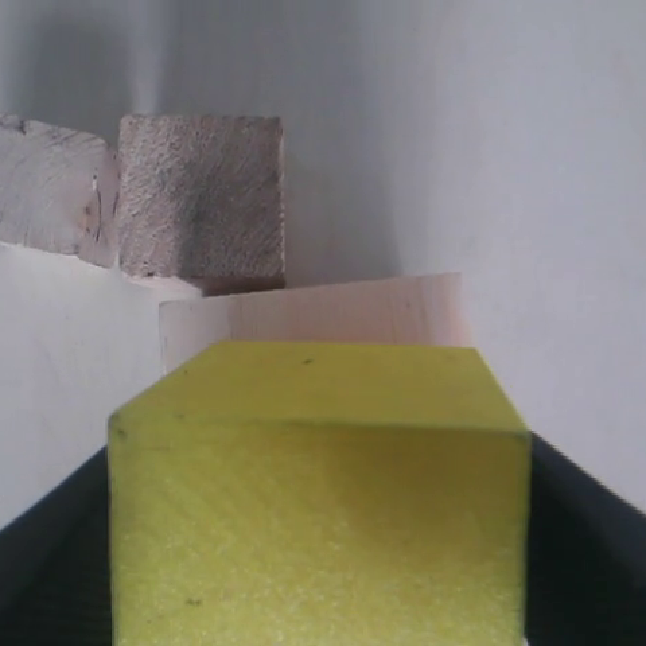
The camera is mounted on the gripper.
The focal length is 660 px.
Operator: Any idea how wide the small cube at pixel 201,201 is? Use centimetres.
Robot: 4.9
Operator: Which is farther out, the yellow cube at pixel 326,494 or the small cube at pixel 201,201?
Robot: small cube
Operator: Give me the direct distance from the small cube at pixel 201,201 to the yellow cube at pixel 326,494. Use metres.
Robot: 0.133
